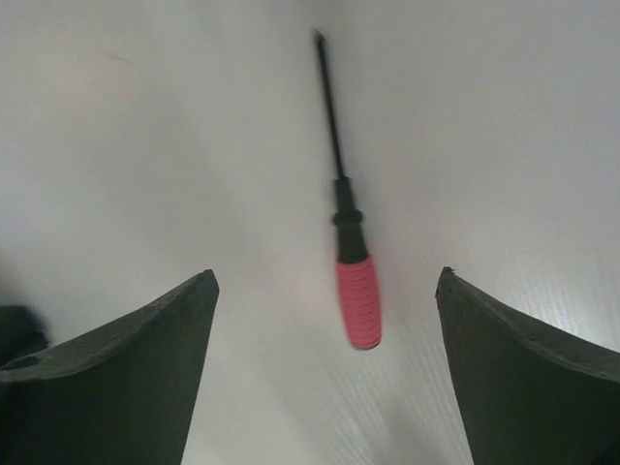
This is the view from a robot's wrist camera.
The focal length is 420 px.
| the screwdriver at x=355, y=281 observed depth | 8.4 inches |
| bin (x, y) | can't see any bin |
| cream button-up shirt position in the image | not found |
